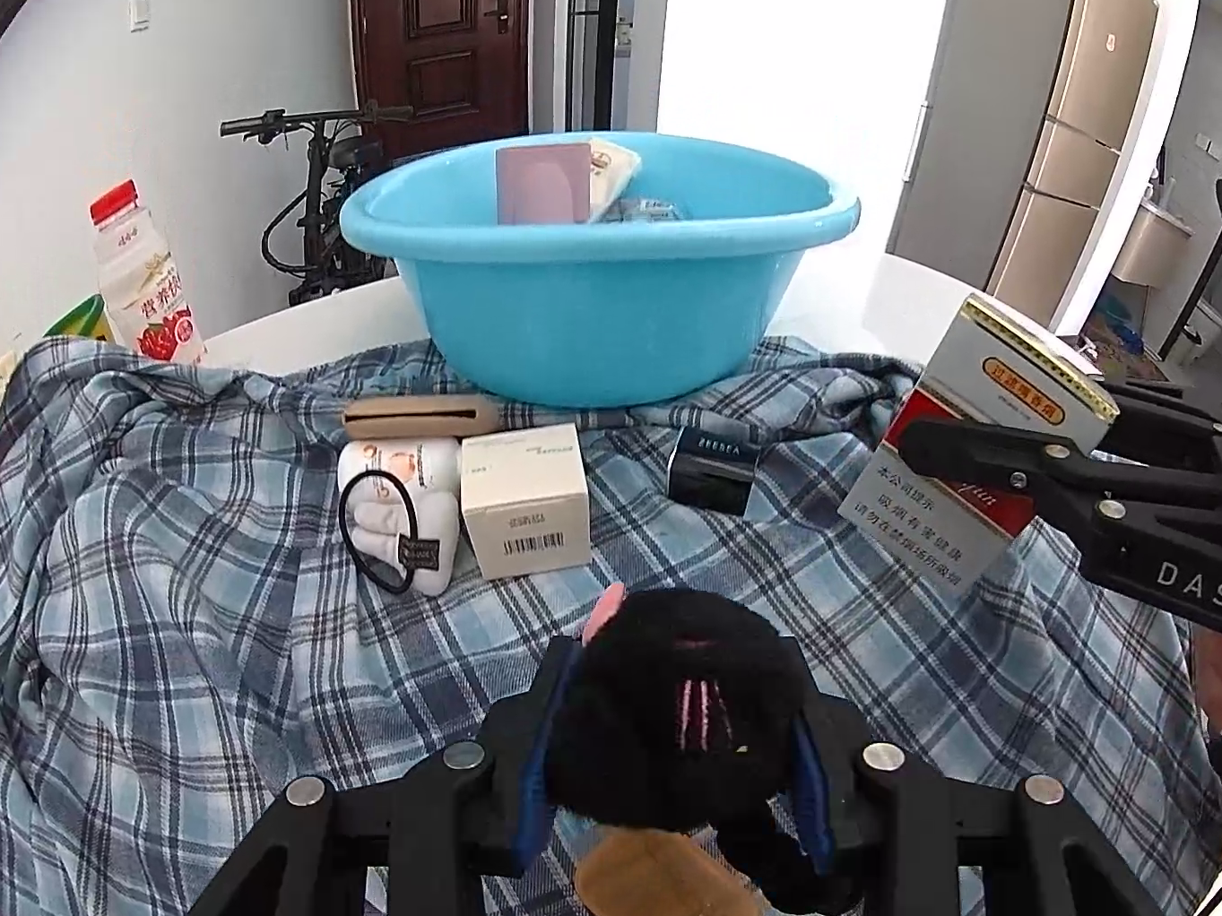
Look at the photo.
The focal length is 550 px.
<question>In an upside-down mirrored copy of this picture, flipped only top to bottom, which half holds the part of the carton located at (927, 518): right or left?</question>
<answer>right</answer>
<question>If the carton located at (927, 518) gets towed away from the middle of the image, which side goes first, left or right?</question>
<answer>right</answer>
